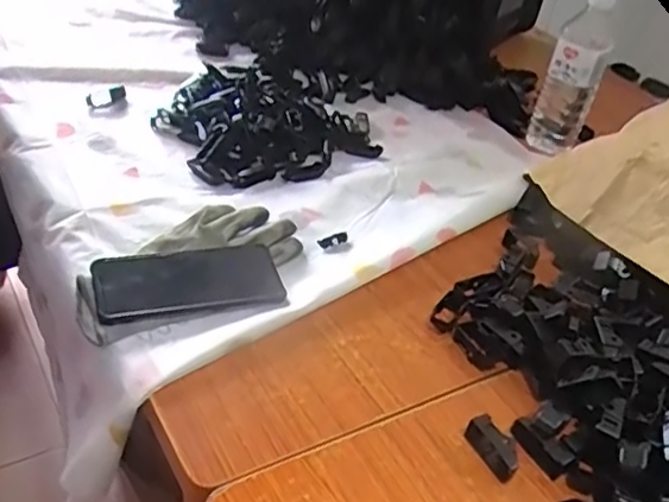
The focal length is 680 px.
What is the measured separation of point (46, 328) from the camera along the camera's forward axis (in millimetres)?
701

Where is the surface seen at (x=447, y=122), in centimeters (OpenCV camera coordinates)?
(15.6, -17.7, 94.9)

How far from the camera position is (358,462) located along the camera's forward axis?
497mm

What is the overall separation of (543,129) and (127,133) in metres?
0.544

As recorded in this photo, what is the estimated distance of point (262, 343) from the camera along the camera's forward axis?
57.0 centimetres

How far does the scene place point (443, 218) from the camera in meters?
0.735

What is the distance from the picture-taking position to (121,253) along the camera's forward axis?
2.049 feet

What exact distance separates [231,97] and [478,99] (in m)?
0.380

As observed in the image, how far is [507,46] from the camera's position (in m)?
1.199

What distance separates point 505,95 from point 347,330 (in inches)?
21.70

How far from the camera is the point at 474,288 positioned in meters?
0.655

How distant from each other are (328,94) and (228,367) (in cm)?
50.9

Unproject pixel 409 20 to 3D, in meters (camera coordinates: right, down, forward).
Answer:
(0.111, -0.340, 1.019)

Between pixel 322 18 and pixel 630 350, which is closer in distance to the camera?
pixel 630 350

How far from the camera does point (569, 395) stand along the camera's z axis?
554 mm

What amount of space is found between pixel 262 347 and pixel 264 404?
5.8 centimetres

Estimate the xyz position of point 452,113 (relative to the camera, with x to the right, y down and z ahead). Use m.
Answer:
(0.168, -0.196, 0.979)

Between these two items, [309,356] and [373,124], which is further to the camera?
[373,124]

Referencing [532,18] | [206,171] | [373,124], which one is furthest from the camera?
[532,18]

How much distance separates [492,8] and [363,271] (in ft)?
1.842

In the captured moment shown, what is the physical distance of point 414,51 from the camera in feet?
3.327

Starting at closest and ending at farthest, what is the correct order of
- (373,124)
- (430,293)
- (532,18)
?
(430,293), (373,124), (532,18)
